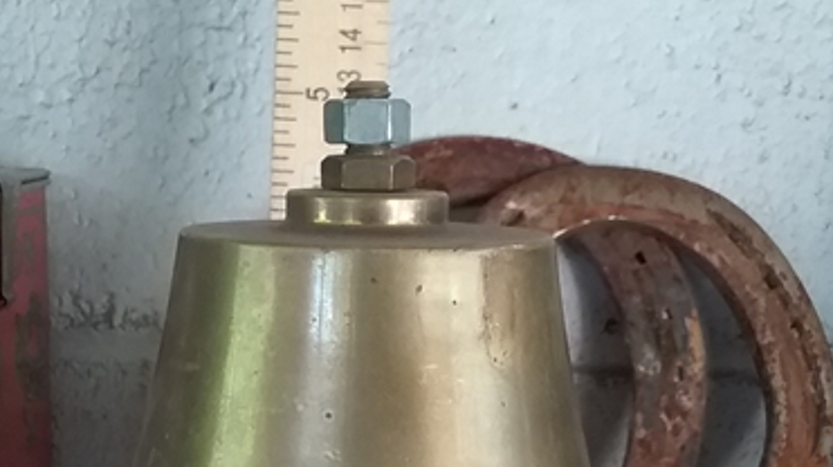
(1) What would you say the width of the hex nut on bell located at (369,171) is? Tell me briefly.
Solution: About 1.7 centimetres across.
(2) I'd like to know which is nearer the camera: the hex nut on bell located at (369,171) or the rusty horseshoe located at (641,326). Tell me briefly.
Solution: Closer: the hex nut on bell
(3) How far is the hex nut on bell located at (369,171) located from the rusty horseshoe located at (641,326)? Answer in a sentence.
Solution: I get 15.3 centimetres.
